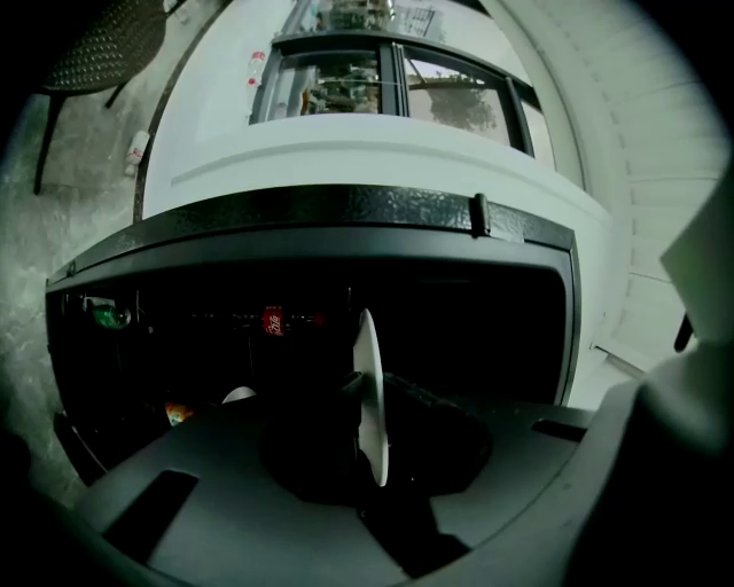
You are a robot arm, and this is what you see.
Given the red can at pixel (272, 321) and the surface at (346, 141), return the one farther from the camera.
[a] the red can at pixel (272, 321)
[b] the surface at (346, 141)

[b] the surface at (346, 141)

